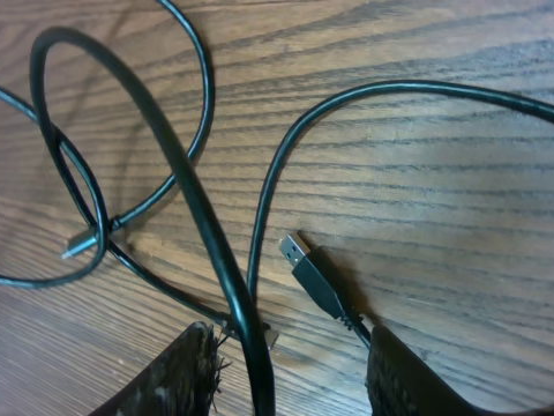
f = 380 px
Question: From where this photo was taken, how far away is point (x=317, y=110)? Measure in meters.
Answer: 0.163 m.

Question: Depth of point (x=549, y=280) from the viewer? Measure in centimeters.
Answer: 13.0 cm.

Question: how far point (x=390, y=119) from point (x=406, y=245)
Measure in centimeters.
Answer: 5.2 cm.

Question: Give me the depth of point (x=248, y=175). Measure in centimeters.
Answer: 18.5 cm.

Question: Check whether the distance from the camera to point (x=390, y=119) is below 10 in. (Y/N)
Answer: Y.

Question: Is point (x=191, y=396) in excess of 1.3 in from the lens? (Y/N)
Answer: Y.

